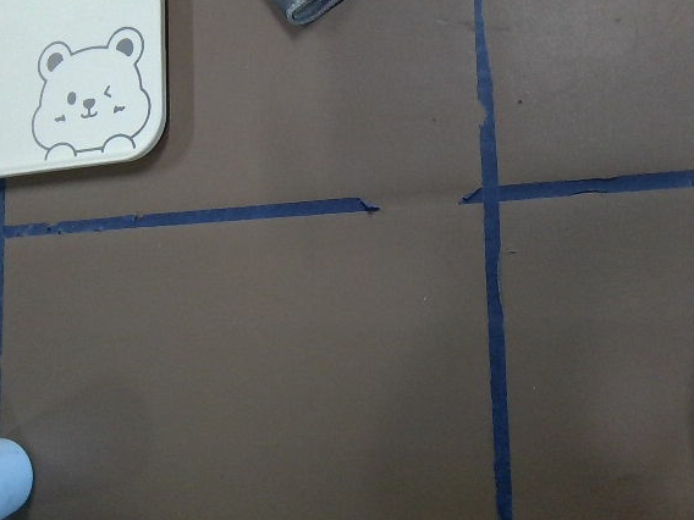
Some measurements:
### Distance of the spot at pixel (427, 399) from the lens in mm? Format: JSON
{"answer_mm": 361}

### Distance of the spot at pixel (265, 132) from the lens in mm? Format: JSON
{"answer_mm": 404}

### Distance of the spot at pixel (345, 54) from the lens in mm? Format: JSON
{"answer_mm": 389}

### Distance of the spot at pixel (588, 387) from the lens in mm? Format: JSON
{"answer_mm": 333}

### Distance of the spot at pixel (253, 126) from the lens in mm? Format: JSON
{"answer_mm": 407}

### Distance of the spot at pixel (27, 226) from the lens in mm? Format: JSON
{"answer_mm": 462}

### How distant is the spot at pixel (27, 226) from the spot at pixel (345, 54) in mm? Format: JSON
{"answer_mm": 292}

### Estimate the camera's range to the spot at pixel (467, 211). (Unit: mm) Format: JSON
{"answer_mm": 359}

